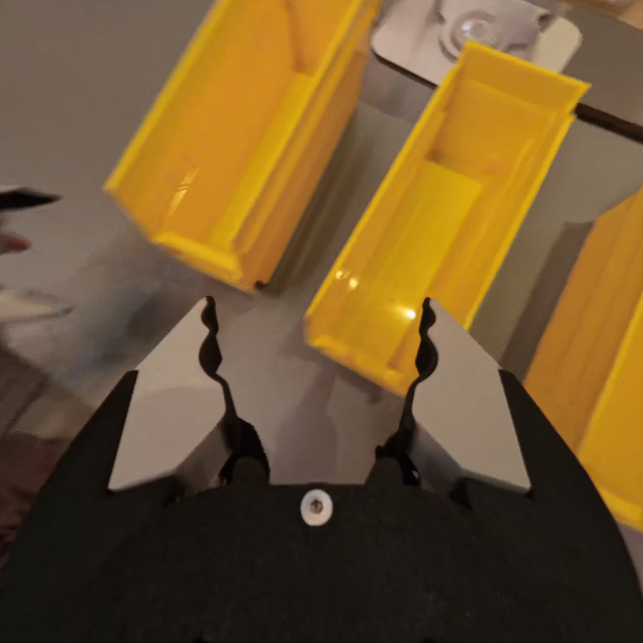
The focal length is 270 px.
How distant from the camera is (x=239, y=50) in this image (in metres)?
0.25

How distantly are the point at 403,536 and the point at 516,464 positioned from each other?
33 millimetres

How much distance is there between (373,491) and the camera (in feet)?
0.17

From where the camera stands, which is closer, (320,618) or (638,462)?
(320,618)

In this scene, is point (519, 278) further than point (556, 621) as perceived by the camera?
Yes

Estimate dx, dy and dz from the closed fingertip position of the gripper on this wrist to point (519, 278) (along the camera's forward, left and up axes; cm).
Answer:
(14.4, -21.8, 3.2)

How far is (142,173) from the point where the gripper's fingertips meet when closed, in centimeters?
18.0

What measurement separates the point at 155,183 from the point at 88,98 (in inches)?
11.69

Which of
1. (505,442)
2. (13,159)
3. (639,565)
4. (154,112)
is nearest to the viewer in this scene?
(505,442)

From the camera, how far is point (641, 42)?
0.34 meters

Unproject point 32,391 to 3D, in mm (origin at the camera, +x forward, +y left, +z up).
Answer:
(342, 366, -88)

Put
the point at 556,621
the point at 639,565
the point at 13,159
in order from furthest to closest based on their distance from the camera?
the point at 13,159
the point at 639,565
the point at 556,621

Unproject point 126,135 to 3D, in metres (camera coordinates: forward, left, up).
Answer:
(0.353, 0.256, 0.244)

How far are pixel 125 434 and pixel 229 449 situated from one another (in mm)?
25

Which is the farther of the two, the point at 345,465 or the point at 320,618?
the point at 345,465

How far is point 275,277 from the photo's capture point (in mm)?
312

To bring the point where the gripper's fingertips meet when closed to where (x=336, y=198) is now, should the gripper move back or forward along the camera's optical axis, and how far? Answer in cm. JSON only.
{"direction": "forward", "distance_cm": 17.2}

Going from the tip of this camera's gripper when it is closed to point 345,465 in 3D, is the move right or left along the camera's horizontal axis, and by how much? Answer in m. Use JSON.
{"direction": "right", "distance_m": 0.025}

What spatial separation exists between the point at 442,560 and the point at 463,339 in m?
0.07

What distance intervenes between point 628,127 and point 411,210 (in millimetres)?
279

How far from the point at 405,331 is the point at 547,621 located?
10.35 inches

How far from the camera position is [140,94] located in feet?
1.19

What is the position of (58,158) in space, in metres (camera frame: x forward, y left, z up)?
(0.352, 0.344, 0.213)

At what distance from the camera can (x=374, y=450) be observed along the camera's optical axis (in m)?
0.27

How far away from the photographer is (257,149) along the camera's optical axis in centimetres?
31.3

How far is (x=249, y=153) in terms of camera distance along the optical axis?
0.30 metres

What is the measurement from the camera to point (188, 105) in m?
0.22
